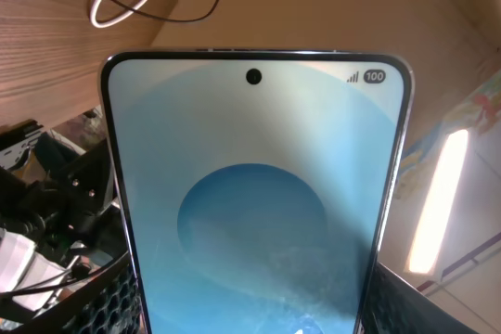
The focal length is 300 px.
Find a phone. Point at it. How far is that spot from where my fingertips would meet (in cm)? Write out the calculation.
Where the fingertips would meet: pixel (249, 274), depth ≈ 9.5 cm
Phone: pixel (255, 134), depth ≈ 7.6 cm
Ahead = object depth - fingertip depth = 7.6 - 9.5 = -1.9 cm
Right of the fingertips ≈ 0.2 cm
Down from the fingertips ≈ -4.2 cm
Straight-line distance = √(ahead² + right² + down²) = √((-1.9)² + 0.2² + (-4.2)²) = 4.6 cm
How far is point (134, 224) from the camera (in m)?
0.086
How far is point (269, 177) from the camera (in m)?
0.081
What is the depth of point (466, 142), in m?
2.148
